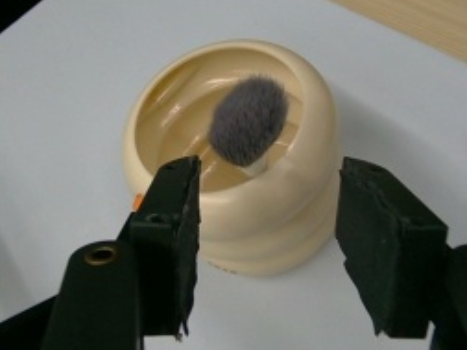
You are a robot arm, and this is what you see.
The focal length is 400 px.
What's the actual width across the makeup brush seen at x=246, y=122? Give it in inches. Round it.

1 in

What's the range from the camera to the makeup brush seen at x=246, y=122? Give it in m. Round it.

0.11 m

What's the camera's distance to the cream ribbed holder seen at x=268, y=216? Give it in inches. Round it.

6 in

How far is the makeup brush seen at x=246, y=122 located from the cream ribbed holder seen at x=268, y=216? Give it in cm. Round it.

6 cm

